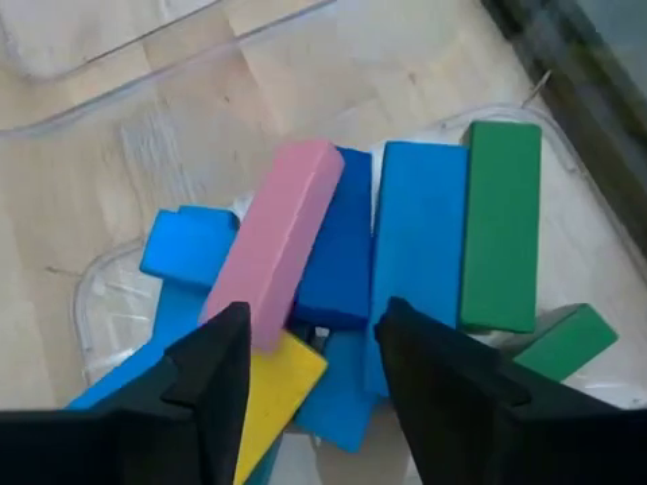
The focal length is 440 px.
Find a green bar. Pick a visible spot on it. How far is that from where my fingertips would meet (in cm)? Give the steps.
Where the fingertips would meet: pixel (316, 319), depth ≈ 10.9 cm
Green bar: pixel (500, 221), depth ≈ 15.4 cm
Forward = object depth − fingertip depth = 15.4 − 10.9 = 4.5 cm
Right of the fingertips ≈ 7.0 cm
Down from the fingertips ≈ -2.7 cm
Straight-line distance = √(forward² + right² + down²) = √(4.5² + 7.0² + (-2.7)²) = 8.7 cm
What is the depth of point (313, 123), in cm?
20.9
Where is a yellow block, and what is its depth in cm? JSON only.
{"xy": [279, 391], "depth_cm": 15.0}
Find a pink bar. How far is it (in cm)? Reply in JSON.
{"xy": [275, 241], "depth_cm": 14.5}
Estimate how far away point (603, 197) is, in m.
0.179
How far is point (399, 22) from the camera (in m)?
0.214
